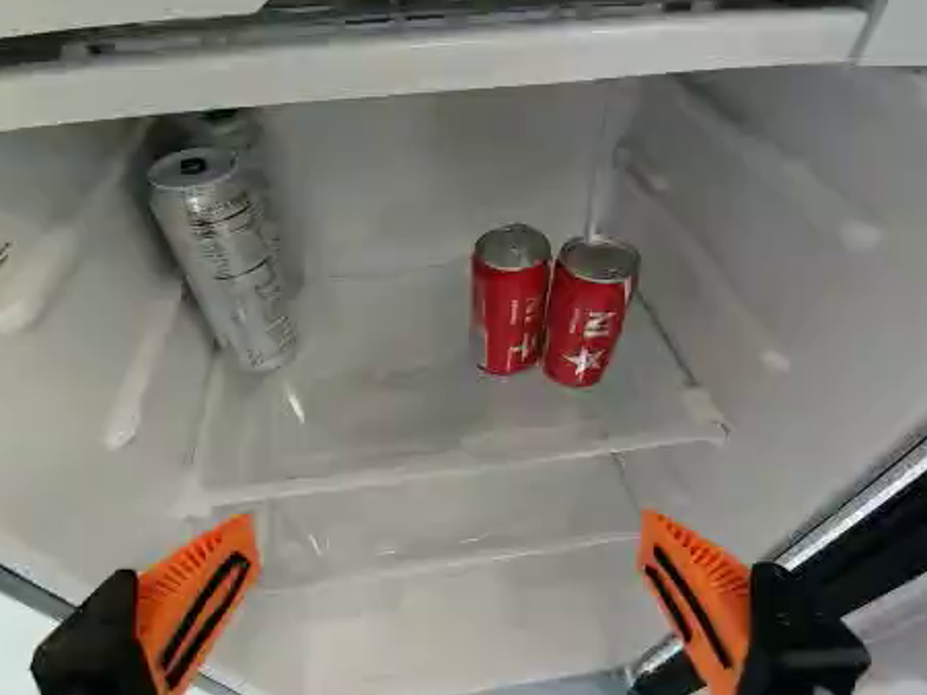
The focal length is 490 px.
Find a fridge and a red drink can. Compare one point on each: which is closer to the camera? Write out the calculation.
Fridge: at (819, 105), depth ≈ 24.8 cm
Red drink can: at (595, 284), depth ≈ 32.4 cm
Compare the depths: 24.8 < 32.4
Closer: fridge
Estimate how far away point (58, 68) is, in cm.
14.7
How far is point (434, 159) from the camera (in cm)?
44.9
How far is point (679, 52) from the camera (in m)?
0.171
